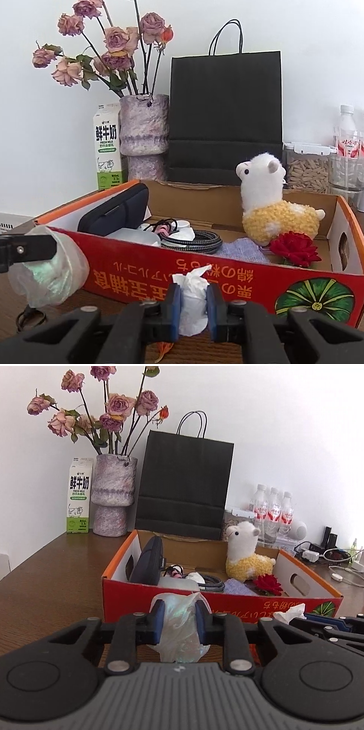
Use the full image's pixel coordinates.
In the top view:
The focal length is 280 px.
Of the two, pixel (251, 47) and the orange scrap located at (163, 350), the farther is pixel (251, 47).
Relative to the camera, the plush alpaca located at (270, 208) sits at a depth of 34.3 cm.
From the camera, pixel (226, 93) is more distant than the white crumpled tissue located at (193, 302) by 46.0 cm.
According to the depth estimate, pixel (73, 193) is 92.2 cm from the camera.
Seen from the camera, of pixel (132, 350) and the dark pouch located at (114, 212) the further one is the dark pouch located at (114, 212).
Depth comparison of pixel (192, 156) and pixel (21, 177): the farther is pixel (21, 177).
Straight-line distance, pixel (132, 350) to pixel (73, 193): 93.8 cm.
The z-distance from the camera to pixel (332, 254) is 30.9 cm.
